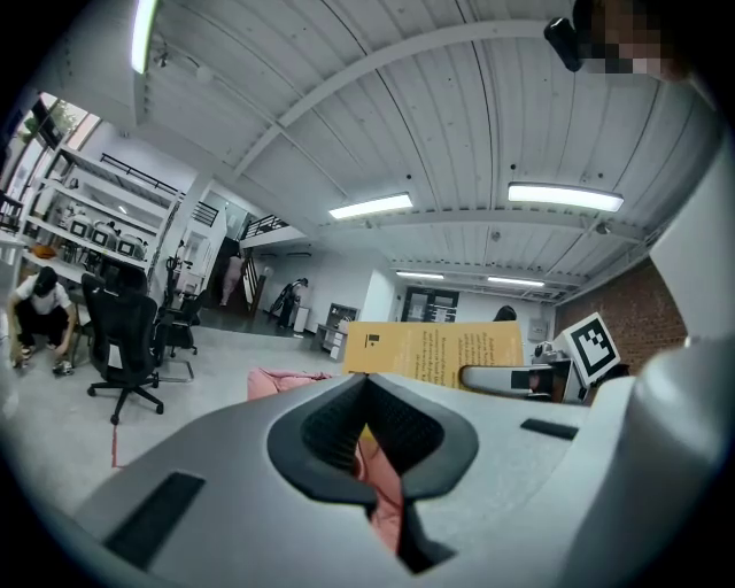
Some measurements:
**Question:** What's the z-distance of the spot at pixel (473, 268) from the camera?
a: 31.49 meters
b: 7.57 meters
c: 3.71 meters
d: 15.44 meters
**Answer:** c

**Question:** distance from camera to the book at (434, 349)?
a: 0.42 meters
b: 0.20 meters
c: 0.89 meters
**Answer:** b

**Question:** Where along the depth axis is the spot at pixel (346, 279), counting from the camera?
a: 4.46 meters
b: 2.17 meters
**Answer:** a

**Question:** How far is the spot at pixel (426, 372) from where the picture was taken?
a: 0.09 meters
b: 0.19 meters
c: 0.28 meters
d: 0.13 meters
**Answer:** b

